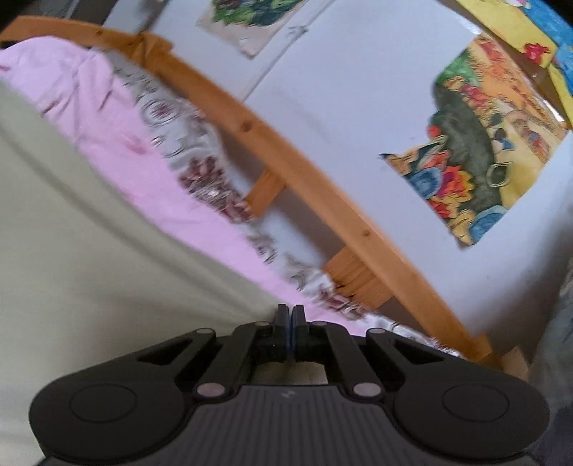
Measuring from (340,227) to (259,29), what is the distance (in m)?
0.46

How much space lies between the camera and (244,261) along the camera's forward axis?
36.8 centimetres

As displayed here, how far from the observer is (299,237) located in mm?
463

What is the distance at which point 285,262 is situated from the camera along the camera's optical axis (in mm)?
409

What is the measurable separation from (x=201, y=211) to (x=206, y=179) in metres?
0.07

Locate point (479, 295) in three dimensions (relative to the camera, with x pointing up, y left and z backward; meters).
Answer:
(-0.084, -0.354, -0.402)

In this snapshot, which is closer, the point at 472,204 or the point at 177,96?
the point at 472,204

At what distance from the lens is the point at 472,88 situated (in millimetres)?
314

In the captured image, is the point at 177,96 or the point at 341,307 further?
the point at 177,96

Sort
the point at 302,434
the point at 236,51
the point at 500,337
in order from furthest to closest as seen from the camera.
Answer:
the point at 236,51, the point at 500,337, the point at 302,434

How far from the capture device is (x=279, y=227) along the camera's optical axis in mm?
472

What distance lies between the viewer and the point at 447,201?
1.288ft

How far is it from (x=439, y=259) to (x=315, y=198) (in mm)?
246

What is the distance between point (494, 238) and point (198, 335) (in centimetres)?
48.7

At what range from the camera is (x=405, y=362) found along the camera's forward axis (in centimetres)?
6.6

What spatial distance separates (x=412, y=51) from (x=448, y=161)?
21.3 cm

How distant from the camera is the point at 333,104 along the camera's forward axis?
42.3cm

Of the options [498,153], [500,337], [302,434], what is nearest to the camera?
[302,434]

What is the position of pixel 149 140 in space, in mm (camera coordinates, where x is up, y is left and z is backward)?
(184, 238, -376)

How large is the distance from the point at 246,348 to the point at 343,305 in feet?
1.07

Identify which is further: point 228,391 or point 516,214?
point 516,214

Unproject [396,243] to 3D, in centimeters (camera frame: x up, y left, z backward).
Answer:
(1.2, -18.6, -44.3)

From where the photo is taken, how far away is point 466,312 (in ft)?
1.37
